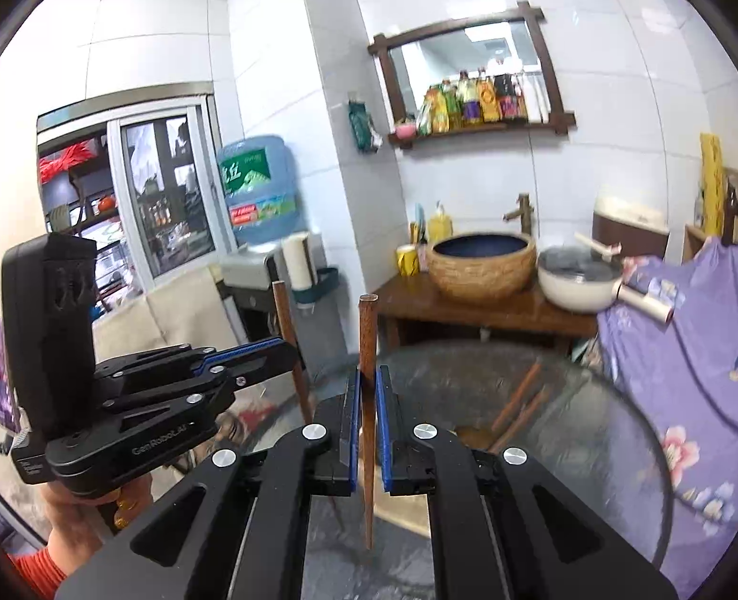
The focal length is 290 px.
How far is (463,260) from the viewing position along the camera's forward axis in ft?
2.650

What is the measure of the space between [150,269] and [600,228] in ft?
5.214

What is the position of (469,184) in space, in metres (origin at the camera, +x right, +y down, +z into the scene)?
(0.413, -0.475, 1.091)

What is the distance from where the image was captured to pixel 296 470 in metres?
0.063

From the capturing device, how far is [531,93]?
2.350 feet

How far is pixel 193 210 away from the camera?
1.031 meters

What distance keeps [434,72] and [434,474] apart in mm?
1342

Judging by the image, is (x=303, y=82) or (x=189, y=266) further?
(x=189, y=266)

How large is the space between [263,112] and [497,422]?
1315 mm

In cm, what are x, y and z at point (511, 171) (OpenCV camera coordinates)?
(55.9, -50.3, 97.0)

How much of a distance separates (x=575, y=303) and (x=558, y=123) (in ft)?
2.124

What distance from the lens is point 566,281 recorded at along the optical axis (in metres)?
0.643

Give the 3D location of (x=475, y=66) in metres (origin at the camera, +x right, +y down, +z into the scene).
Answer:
(0.428, -0.925, 0.830)

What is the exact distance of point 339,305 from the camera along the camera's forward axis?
1217mm

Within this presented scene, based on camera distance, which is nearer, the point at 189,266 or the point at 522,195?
the point at 522,195

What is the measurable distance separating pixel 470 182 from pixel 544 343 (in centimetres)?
70.1

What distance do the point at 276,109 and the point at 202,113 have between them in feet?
1.122

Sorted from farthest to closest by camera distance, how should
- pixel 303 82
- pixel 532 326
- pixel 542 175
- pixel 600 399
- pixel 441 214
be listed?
pixel 441 214
pixel 542 175
pixel 303 82
pixel 532 326
pixel 600 399

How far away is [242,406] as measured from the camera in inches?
30.32

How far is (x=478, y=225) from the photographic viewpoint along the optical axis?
1148 millimetres

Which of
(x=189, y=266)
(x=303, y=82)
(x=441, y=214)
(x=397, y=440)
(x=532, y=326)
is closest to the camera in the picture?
(x=397, y=440)

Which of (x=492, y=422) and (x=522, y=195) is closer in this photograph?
(x=492, y=422)

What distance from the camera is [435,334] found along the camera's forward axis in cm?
118.4
